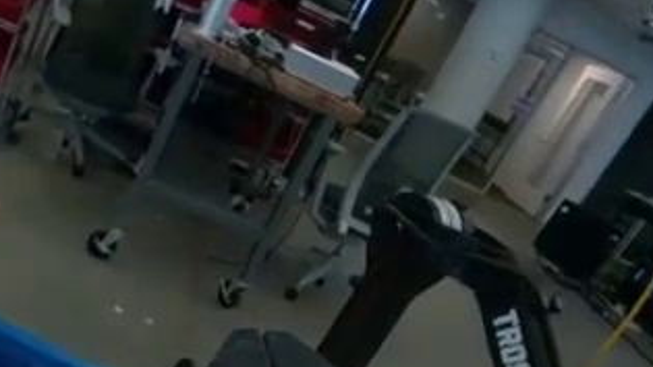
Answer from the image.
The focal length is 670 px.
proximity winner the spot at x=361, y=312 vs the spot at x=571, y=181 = The spot at x=361, y=312.
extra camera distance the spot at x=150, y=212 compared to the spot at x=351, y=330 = 2.80 metres.
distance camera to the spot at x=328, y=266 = 3.56 metres.
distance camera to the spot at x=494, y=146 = 6.21 metres.
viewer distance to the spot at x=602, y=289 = 6.02 metres.
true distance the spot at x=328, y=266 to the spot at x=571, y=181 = 3.41 metres.
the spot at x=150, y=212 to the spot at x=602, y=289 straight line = 4.16 metres.
